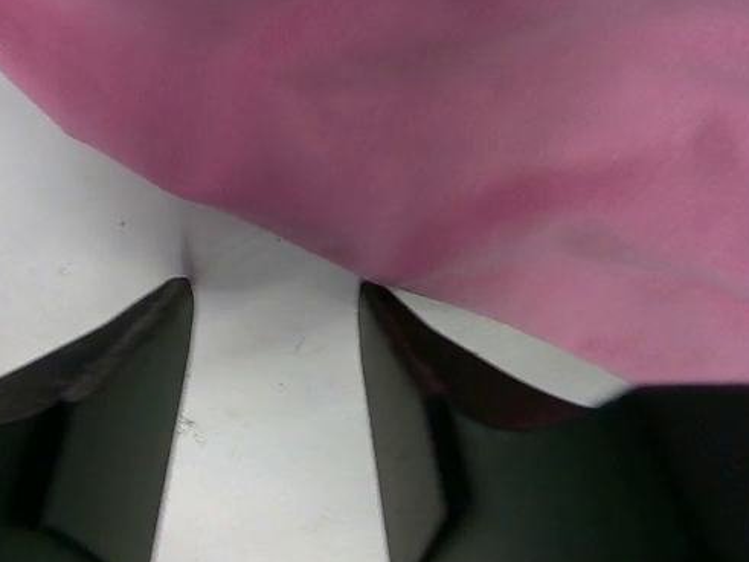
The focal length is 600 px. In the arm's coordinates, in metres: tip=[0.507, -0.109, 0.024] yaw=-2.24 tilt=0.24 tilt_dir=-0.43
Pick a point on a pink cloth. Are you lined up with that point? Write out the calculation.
Pink cloth: pixel (490, 74)
Spot straight below the gripper: (276, 289)
Gap right in the image ≈ 0.040 m
Gap up in the image ≈ 0.061 m
Image right, in the arm's axes = (cos(yaw), sin(yaw)) = (cos(-2.24), sin(-2.24)) = (-0.620, -0.784)
Image up, in the arm's axes = (-sin(yaw), cos(yaw)) = (0.784, -0.620)
Move = gap right × image right + gap up × image up = 0.040 × (-0.620, -0.784) + 0.061 × (0.784, -0.620) = (0.023, -0.069) m
Target = tip + move = (0.507, -0.109) + (0.023, -0.069) = (0.530, -0.178) m
Length of the move = √(0.023² + (-0.069)²) = 0.073 m
Lined up (within 0.02 m)? 0.073 ≥ 0.02, so no
